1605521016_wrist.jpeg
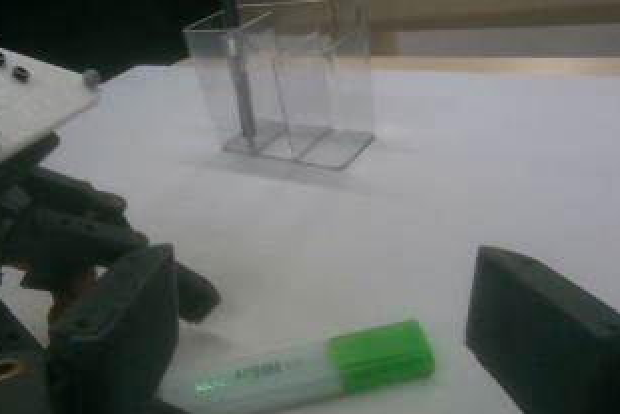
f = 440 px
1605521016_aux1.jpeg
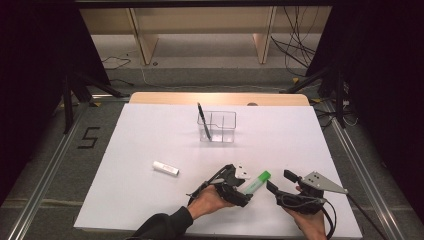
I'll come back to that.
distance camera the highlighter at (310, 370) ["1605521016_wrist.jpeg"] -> approximately 17.9 cm
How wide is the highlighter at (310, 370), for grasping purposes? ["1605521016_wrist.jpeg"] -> approximately 2.3 cm
